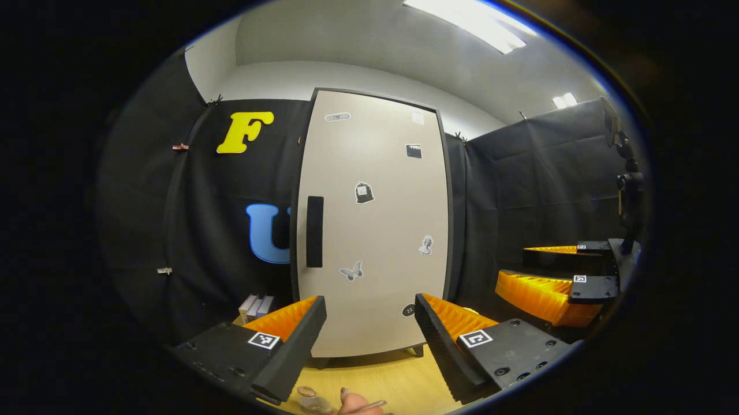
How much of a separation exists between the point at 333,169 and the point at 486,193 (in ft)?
3.56

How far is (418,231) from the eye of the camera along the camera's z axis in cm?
43.2

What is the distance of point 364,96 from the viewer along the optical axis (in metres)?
0.45

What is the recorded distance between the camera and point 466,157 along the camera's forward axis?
1202 millimetres

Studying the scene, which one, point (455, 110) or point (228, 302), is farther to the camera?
point (455, 110)

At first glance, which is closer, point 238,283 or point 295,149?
point 238,283

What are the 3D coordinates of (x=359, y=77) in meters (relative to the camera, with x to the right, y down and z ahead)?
(-0.075, -1.310, 1.218)

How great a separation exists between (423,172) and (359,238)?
247 millimetres

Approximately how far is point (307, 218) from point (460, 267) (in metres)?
1.12

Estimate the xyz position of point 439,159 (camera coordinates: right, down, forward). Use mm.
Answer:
(196, -157, 467)

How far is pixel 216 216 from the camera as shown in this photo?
65.2 cm

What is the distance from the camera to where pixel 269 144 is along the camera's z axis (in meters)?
0.79

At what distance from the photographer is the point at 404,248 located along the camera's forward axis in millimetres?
420

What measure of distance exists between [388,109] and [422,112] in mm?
112

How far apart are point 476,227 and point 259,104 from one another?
5.417 ft

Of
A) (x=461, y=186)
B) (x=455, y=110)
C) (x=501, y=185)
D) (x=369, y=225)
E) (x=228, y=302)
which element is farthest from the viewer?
(x=455, y=110)

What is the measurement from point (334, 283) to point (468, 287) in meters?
1.12

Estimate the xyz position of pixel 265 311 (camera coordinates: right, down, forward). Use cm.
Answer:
(-30.5, 34.3, 40.8)

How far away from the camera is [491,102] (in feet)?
4.79

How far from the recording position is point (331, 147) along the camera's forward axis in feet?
1.33

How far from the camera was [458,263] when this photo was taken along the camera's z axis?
42.42 inches

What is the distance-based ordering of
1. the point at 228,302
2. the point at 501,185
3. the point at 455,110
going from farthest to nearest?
the point at 455,110 → the point at 501,185 → the point at 228,302

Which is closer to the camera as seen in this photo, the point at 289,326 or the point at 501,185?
the point at 289,326
